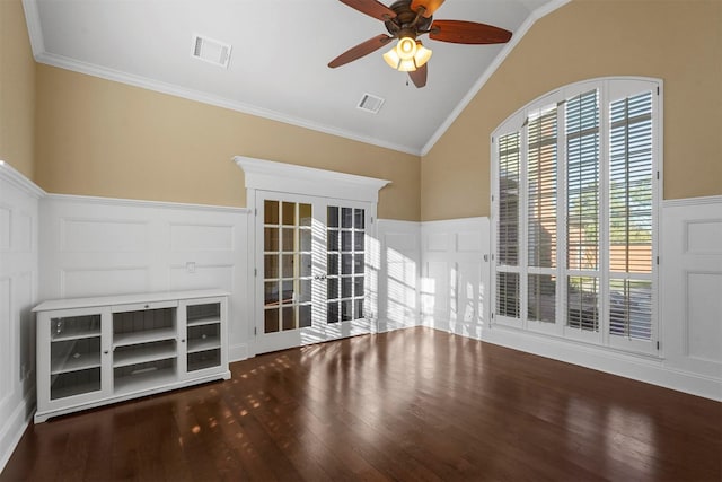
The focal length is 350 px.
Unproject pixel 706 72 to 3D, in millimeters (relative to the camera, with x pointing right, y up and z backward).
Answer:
(2904, 1412, -2914)

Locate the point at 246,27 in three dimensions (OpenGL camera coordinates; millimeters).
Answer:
(-1057, 1967, -3201)

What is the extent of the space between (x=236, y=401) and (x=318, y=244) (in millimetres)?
2127

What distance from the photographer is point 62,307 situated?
8.45 ft

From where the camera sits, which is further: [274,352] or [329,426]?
[274,352]

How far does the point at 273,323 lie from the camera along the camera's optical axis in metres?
4.11

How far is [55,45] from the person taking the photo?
2.91 meters

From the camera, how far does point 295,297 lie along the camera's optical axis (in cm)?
428

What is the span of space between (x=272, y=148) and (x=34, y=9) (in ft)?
7.15

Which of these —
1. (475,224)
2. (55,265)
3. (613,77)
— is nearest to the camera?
(55,265)

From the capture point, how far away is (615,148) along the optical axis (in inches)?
135

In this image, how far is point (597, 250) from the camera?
3.59 metres

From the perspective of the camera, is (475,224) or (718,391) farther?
(475,224)

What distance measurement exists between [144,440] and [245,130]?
10.1 feet

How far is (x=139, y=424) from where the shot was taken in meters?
2.46

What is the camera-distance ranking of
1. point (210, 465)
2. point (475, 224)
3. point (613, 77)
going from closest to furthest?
1. point (210, 465)
2. point (613, 77)
3. point (475, 224)

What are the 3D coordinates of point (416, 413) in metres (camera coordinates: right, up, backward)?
(0.42, -1.30, -2.60)

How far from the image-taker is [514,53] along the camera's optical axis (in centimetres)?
429

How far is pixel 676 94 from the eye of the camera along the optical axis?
3084 millimetres

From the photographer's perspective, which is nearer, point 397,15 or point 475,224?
point 397,15

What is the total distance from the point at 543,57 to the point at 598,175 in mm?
1569

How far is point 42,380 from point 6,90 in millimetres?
1978

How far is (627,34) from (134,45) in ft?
15.2
